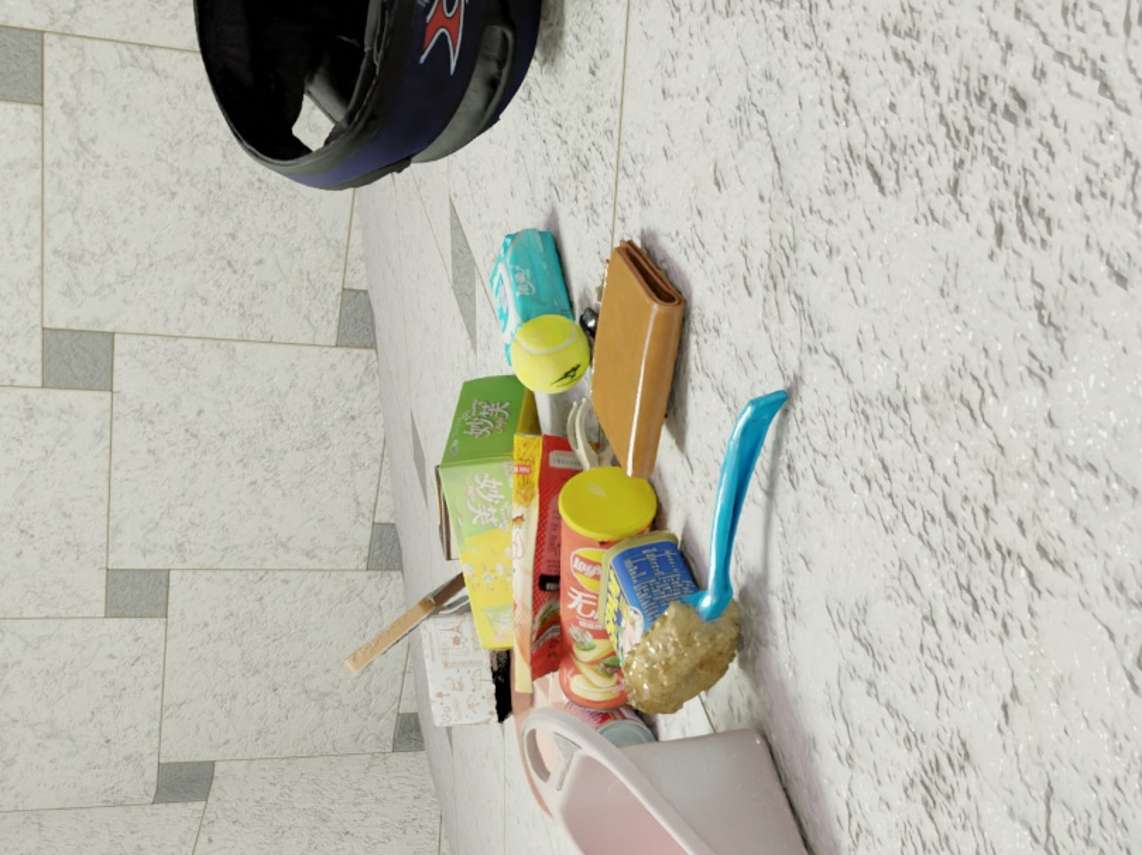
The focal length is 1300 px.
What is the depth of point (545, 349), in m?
1.036
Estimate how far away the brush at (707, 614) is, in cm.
75.5
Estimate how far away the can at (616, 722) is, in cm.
110.3
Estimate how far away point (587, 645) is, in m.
0.980
